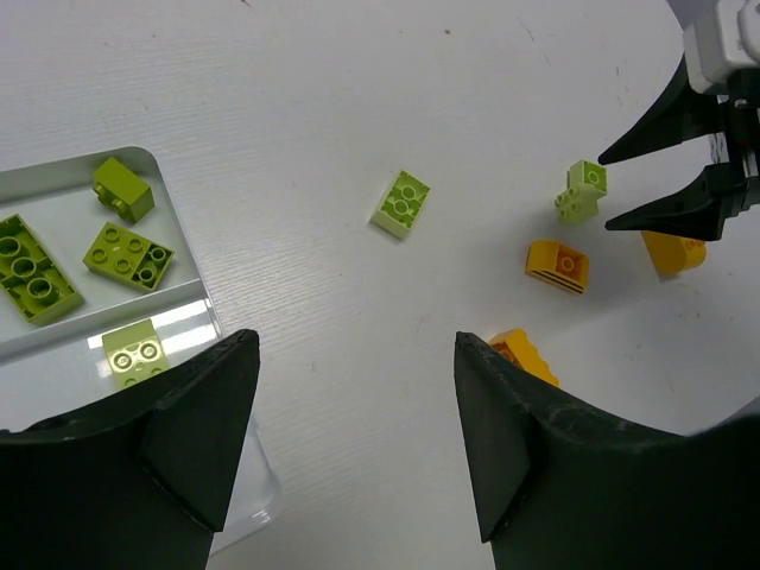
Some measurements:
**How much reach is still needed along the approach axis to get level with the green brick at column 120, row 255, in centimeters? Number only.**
13.0

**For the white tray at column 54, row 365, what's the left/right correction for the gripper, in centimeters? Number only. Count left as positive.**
19.9

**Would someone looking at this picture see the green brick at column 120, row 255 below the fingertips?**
no

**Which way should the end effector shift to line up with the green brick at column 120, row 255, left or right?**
left

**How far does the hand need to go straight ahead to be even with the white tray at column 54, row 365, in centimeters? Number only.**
6.7

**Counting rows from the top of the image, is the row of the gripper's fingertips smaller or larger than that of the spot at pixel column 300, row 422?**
smaller

